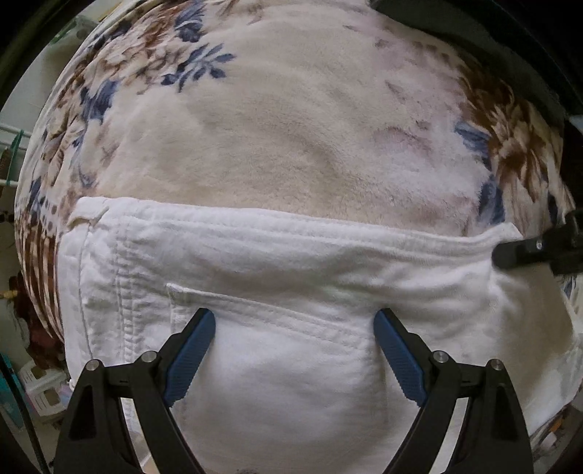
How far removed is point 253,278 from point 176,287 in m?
0.043

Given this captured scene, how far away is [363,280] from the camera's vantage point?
0.103 meters

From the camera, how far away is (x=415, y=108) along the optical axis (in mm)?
113

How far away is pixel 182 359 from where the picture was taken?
7.0 cm

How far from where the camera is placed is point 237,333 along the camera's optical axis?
0.343ft

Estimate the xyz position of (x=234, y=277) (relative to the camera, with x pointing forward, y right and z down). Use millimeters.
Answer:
(102, -27, 14)

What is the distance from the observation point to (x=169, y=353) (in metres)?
0.069

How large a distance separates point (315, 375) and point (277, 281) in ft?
0.169

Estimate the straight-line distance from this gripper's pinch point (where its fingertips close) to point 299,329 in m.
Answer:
0.029

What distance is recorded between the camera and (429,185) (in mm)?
108

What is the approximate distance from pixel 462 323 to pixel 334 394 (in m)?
0.085

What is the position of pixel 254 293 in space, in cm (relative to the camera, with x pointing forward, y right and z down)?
(10.5, -1.9, 2.2)

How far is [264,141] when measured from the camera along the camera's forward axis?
11.3cm

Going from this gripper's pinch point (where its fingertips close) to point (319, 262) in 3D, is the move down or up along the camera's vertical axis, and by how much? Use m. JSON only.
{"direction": "up", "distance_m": 0.028}

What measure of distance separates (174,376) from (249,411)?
0.195 ft

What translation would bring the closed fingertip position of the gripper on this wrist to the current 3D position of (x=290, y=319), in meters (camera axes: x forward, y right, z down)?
(-0.027, -0.001, 0.000)

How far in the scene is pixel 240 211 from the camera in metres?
0.102

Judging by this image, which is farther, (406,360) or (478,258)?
(478,258)

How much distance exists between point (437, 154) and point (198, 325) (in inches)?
6.42

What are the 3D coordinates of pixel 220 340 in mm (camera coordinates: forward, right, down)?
(104, -37, 48)

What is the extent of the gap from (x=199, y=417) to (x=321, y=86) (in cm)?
21.6

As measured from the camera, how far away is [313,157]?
112mm

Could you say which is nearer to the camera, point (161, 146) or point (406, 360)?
point (406, 360)

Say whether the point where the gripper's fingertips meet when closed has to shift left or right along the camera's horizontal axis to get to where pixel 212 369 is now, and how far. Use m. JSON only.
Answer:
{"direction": "left", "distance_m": 0.042}
